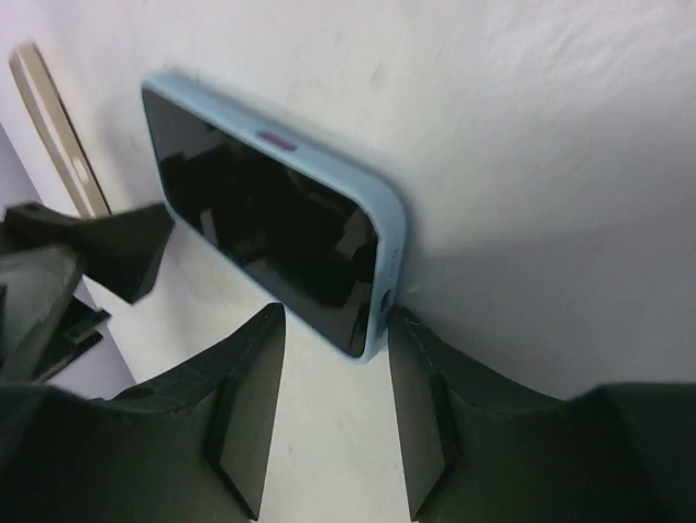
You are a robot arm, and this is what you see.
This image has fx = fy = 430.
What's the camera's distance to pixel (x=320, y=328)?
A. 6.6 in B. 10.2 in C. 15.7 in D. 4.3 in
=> A. 6.6 in
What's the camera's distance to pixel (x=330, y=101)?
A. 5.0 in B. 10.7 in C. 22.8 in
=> A. 5.0 in
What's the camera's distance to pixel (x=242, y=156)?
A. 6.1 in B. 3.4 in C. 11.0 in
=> A. 6.1 in
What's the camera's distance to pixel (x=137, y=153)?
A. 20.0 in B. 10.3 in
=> B. 10.3 in
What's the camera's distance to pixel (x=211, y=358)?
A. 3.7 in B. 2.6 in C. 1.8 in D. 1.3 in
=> A. 3.7 in
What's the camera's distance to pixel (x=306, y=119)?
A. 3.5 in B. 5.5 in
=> B. 5.5 in
